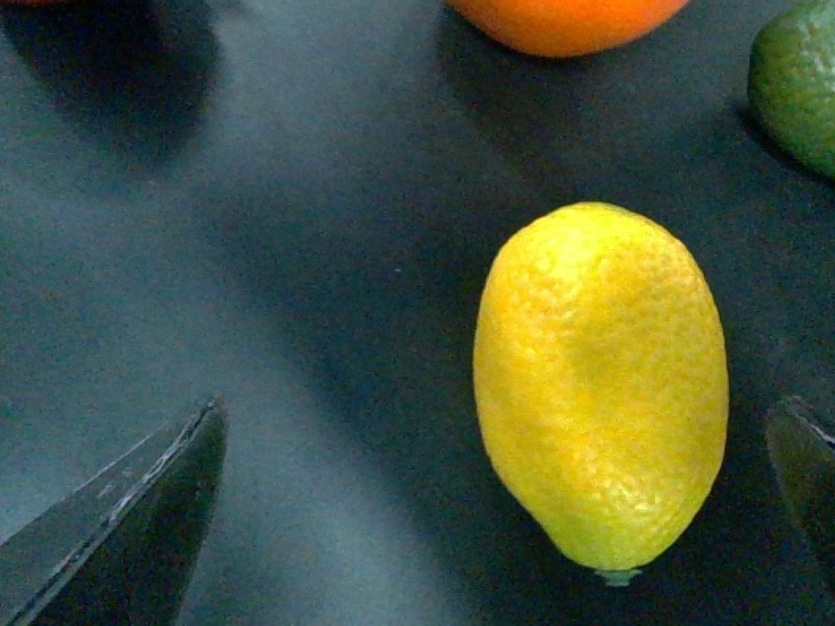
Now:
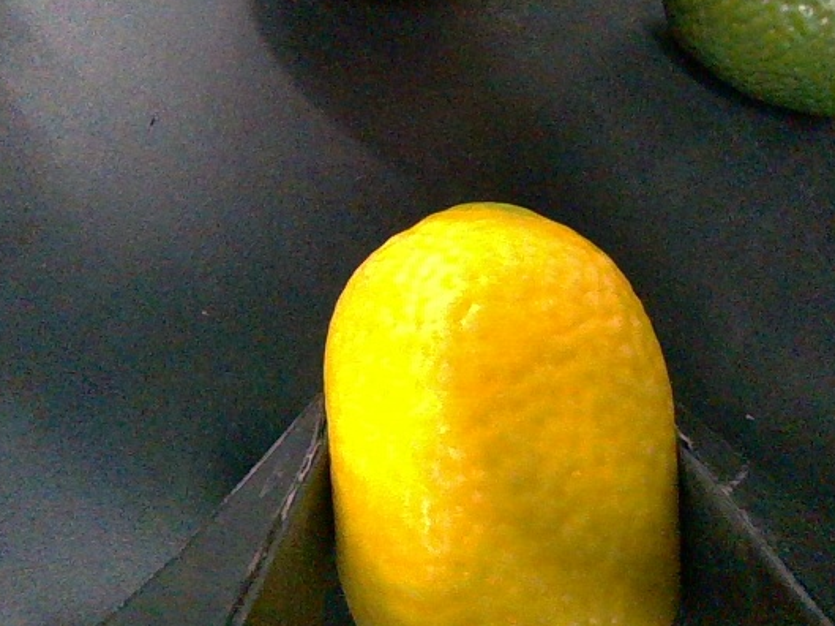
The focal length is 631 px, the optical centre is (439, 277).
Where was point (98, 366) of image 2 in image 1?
[319, 287]
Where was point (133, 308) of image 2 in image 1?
[344, 252]
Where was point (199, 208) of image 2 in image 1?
[394, 190]
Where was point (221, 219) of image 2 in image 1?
[409, 200]
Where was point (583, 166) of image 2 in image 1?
[673, 201]
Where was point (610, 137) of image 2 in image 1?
[696, 183]
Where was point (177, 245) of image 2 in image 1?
[377, 213]
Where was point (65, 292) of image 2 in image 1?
[299, 233]
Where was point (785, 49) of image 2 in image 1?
out of view
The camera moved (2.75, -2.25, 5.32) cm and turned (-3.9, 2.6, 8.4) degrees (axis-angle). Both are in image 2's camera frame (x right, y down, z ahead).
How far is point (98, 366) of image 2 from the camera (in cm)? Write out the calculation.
In image 1: (319, 287)
Lens distortion: small
Without the rotation = (319, 287) rotated by (3.9, -2.6, -8.4) degrees = (289, 264)
Disparity in x = 289 - 98 = 191 px
Pixels from centre = 289 - 439 = -150 px
Depth = (focal length * move right - pixels from centre * move ahead) / disparity = (631 * 2.75 - (-150) * 5.32) / 191 = (1735.25 - (-798)) / 191 = 2533.25 / 191 = 13.3 cm
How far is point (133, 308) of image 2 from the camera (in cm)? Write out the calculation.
In image 1: (344, 252)
Lens distortion: small
Without the rotation = (344, 252) rotated by (3.9, -2.6, -8.4) degrees = (308, 225)
Disparity in x = 308 - 133 = 175 px
Pixels from centre = 308 - 439 = -131 px
Depth = (focal length * move right - pixels from centre * move ahead) / disparity = (631 * 2.75 - (-131) * 5.32) / 175 = (1735.25 - (-696.92)) / 175 = 2432.17 / 175 = 13.9 cm
